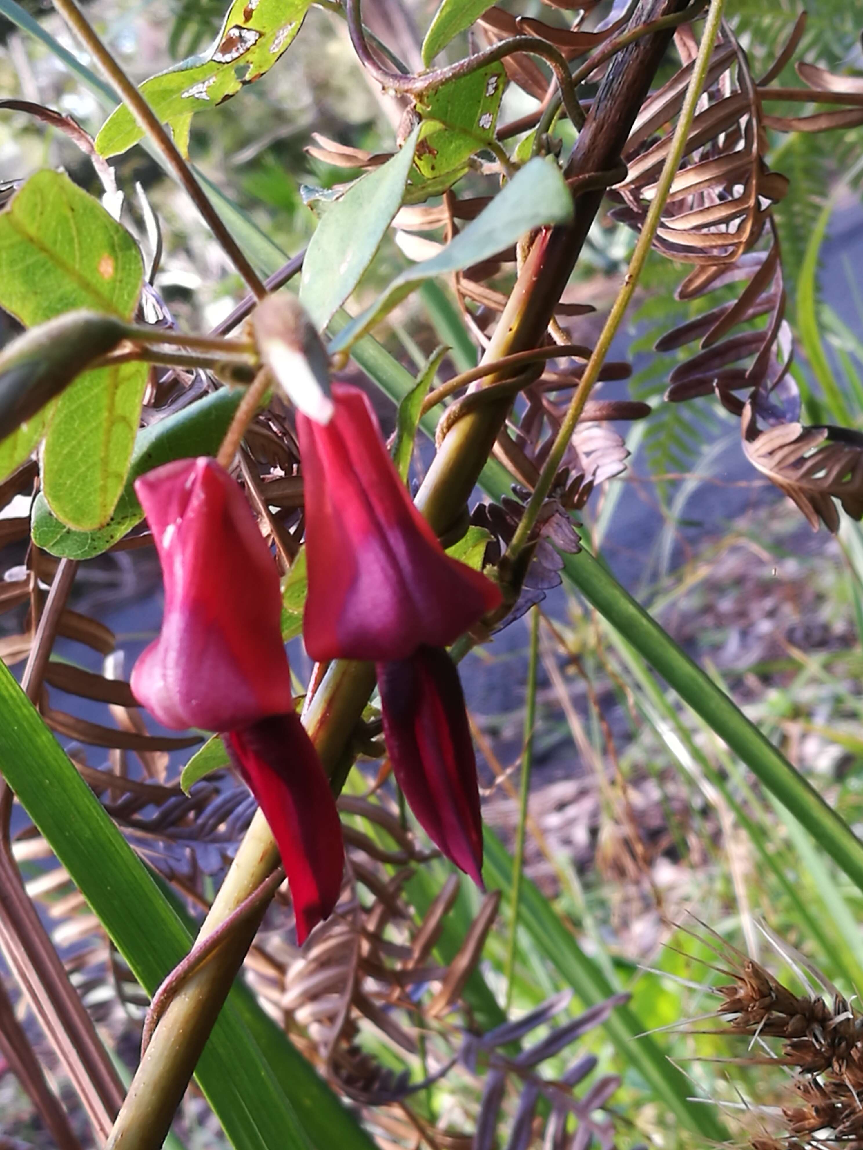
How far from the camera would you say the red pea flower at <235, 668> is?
Looks like 12.8 cm.
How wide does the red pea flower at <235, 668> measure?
Best guess: 1.3 cm.
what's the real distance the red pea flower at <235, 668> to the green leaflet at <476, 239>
Straight line: 4.1 cm.
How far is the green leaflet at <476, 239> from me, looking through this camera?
Its depth is about 11.3 cm.
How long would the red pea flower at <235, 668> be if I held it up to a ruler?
My estimate is 4.1 cm.
